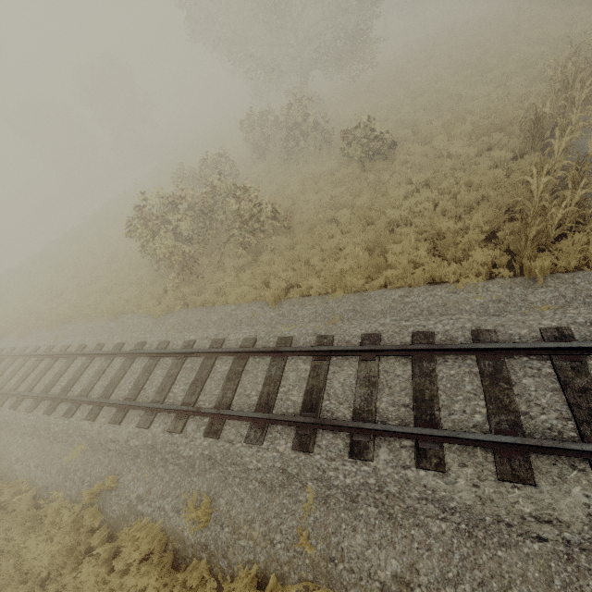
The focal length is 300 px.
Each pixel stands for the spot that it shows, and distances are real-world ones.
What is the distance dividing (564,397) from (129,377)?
9.72 metres

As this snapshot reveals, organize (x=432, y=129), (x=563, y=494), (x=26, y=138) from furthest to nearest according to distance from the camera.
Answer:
1. (x=26, y=138)
2. (x=432, y=129)
3. (x=563, y=494)

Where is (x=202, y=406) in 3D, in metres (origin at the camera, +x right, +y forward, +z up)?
(-2.15, 6.78, -2.53)

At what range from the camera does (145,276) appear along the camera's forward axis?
13359 millimetres

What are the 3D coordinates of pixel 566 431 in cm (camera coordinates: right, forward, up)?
(374, 409, -187)

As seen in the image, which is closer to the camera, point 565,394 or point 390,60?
point 565,394

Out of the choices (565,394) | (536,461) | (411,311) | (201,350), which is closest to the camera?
(536,461)

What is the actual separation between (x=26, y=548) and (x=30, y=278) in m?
19.9

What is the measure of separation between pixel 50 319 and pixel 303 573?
14.4 metres

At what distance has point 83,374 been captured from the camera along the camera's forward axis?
9508mm

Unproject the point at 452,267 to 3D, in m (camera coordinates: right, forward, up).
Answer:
(3.83, 7.23, 0.69)

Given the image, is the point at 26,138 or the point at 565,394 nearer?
the point at 565,394

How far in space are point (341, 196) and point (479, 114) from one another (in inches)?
283

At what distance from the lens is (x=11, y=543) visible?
6.39 m

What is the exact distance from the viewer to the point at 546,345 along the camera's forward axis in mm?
4723

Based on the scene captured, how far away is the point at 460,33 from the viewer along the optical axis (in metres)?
24.2

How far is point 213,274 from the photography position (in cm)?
1154

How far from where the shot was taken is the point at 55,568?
581cm

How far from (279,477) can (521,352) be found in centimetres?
461

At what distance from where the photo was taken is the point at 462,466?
4.25m

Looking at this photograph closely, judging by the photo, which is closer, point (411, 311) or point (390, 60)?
point (411, 311)

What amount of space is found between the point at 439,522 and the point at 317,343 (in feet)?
12.0
